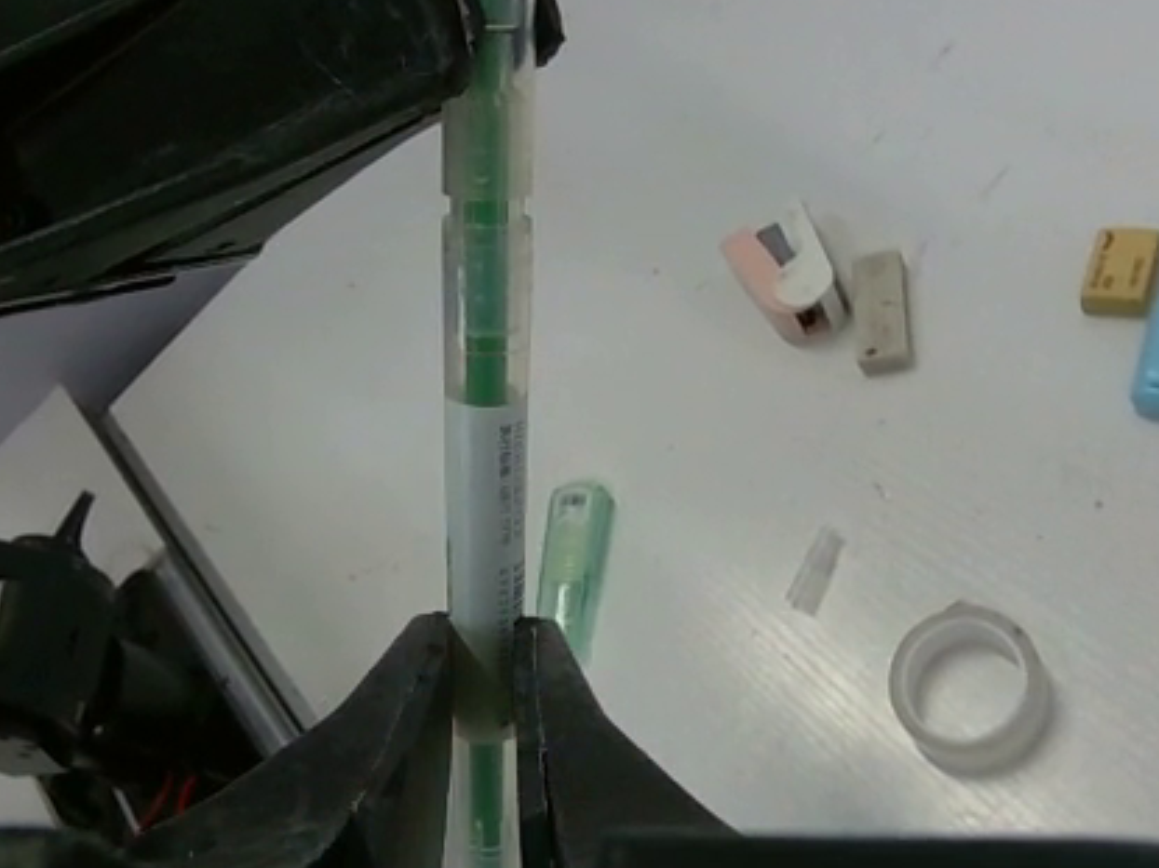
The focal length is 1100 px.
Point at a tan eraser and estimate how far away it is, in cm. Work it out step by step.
Position in the image: (1124, 272)
Edges: (1110, 317), (1131, 230)
Apparent size = √((1131 - 1110)² + (317 - 230)²) = 89 px
Physical size ≈ 3.5 cm
Distance = focal length · physical size / apparent size = 1100 · 3.5 / 89 = 43.3 cm
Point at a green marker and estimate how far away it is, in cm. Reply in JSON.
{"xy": [487, 487], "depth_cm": 13.5}
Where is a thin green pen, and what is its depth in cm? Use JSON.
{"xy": [484, 344], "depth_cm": 12.7}
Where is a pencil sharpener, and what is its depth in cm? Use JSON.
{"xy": [786, 272], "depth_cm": 46.5}
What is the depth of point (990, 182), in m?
0.469
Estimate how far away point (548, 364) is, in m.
0.539
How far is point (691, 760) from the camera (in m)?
0.415
